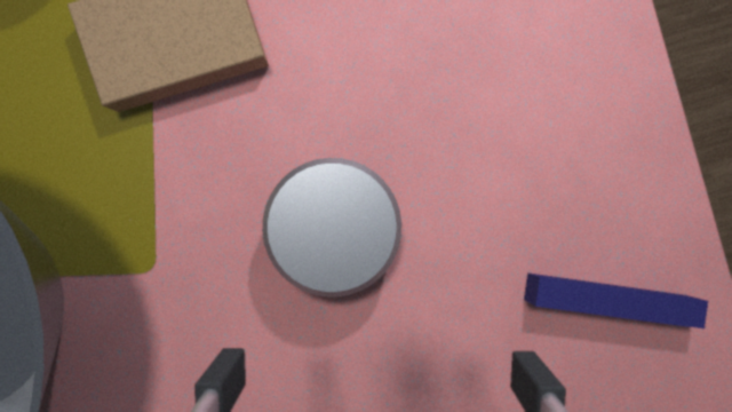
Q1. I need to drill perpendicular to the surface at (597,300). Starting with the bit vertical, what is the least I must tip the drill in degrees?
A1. 0

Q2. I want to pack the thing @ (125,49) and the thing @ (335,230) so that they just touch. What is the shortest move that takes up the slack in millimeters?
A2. 74

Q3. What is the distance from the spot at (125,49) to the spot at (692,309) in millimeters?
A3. 408

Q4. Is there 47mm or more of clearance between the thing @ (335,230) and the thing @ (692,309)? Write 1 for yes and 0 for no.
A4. 1

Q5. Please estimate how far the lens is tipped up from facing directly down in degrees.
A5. 3

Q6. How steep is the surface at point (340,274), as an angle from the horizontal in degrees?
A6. 0

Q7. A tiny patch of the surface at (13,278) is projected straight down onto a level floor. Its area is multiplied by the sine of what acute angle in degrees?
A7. 90

